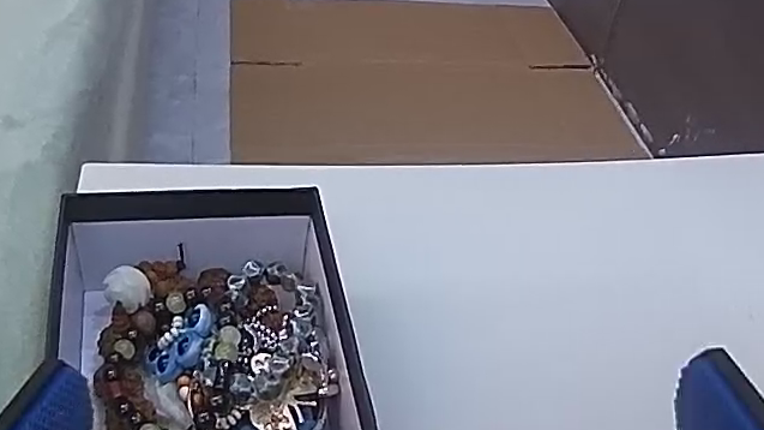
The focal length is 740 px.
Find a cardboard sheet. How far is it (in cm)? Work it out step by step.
Location: (328, 79)
Edge pixels: (230, 79), (600, 79)
Apparent size = 600 - 230 = 370 px
Physical size ≈ 68.9 cm
Depth = focal length × physical size / apparent size = 740 × 68.9 / 370 = 137.8 cm
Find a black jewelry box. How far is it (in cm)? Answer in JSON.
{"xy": [228, 226], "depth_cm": 29.9}
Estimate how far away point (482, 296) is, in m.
0.347
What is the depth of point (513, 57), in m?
1.407
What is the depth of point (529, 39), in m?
1.470
